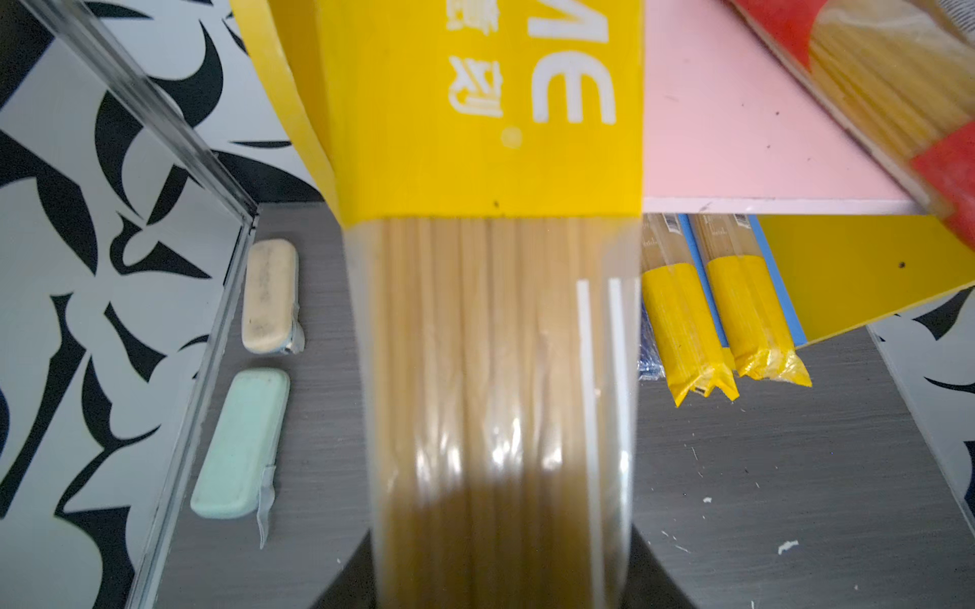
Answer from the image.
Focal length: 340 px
Which is at a greater distance from the camera, the green case at (239, 443) or the beige case at (269, 295)? Answer in a sentence.
Answer:
In this photo, of the green case at (239, 443) and the beige case at (269, 295), the more distant one is the beige case.
How long does the beige case at (269, 295) measure from end to end? (in inches) Answer in a sentence.
Answer:
Measured end to end, the beige case at (269, 295) is approximately 7.1 in.
